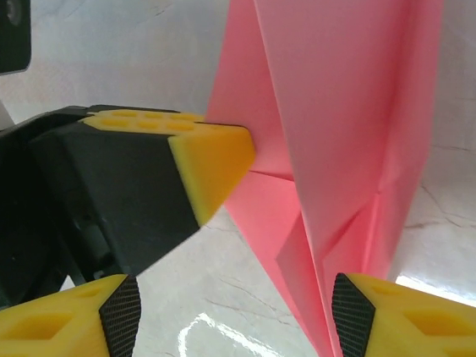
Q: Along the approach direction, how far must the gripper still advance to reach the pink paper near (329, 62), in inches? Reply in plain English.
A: Projected onto the approach axis, the distance from the fingertips to the pink paper near (329, 62) comes to 1.9 in.
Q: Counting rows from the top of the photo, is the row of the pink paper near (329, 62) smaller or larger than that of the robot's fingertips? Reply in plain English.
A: The row number is smaller for the pink paper near (329, 62).
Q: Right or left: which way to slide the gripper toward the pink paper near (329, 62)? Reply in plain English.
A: The lateral correction needed for the pink paper near (329, 62) is to the right.
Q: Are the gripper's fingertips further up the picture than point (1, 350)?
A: Yes.
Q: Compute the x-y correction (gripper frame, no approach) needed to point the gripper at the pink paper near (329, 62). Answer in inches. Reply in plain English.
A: To line the gripper up with the pink paper near (329, 62) in its own frame, it should move 1.3 in to the right and 2.1 in up.
